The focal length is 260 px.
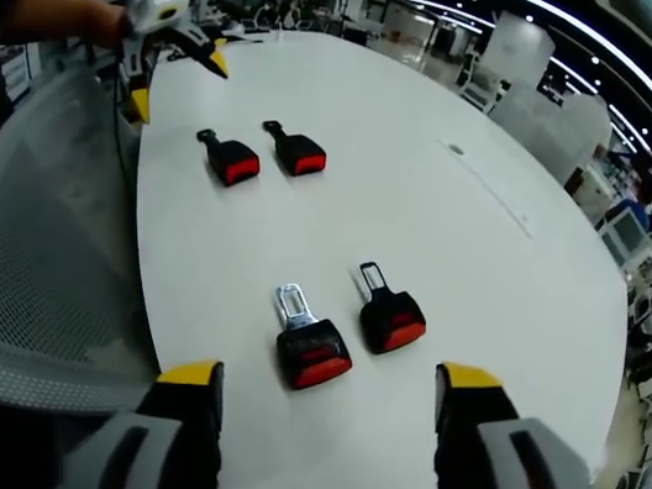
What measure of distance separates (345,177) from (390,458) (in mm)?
331

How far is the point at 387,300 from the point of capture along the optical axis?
0.22m

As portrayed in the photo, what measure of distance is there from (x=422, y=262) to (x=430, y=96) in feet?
2.48

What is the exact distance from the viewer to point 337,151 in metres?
0.39

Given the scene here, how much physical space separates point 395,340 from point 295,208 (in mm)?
180

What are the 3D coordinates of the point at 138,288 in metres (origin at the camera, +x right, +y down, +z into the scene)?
(-0.191, 0.044, 0.215)

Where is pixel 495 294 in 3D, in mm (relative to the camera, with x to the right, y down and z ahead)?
(219, 62, 281)

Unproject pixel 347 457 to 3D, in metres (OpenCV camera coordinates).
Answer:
(0.019, 0.165, 0.153)

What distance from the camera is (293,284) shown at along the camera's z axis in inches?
9.28

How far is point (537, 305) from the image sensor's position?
11.33 inches

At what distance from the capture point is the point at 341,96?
21.64 inches

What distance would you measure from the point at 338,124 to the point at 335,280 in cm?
32.8

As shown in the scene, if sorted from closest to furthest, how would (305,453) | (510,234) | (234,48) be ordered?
(305,453) → (510,234) → (234,48)

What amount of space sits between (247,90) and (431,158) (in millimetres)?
418

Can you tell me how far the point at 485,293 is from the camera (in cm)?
27.9

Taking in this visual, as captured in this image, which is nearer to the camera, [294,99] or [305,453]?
[305,453]

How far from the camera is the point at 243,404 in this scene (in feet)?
0.54

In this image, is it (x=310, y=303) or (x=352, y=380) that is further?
(x=310, y=303)

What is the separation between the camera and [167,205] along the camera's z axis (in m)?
0.26

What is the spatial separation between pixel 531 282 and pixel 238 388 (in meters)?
0.42

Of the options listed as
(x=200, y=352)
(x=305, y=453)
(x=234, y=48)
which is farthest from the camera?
(x=234, y=48)

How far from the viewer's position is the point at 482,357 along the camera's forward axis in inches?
8.89

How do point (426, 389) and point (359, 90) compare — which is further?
point (359, 90)
